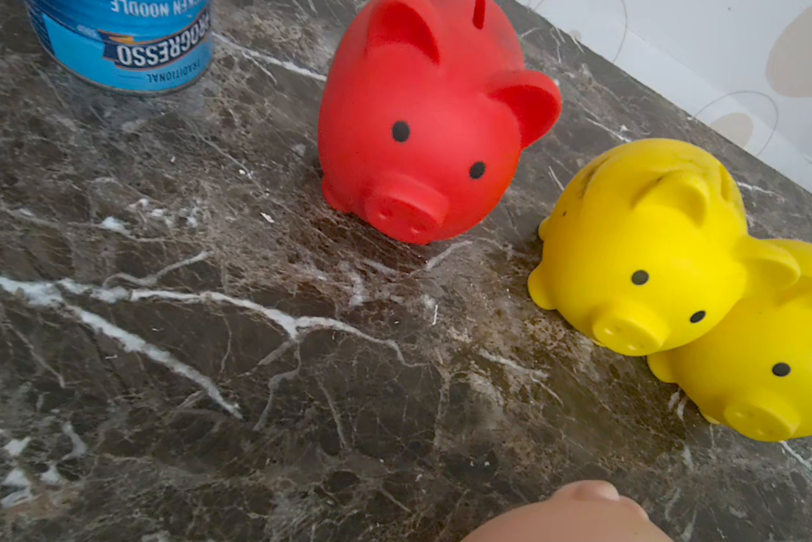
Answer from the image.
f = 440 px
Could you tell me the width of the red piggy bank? 0.092 m
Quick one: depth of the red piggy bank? 0.173 m
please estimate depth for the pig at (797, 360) 0.227 m
